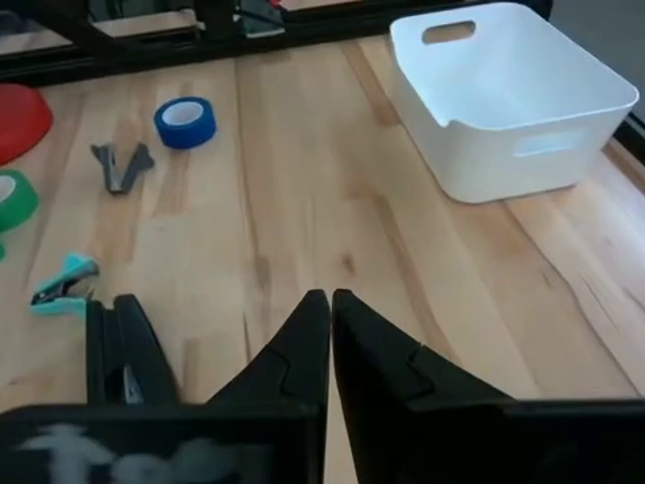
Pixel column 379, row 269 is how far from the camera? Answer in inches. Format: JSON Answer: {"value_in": 13.3}
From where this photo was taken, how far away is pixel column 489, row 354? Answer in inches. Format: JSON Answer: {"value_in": 11.4}
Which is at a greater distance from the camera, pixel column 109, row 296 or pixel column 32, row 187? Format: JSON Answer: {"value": "pixel column 32, row 187"}
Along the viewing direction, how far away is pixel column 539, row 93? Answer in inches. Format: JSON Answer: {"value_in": 16.9}
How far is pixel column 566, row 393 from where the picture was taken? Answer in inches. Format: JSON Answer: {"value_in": 10.7}
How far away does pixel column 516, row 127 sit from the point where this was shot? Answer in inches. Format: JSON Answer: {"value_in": 12.3}
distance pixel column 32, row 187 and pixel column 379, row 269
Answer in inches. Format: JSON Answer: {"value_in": 13.8}
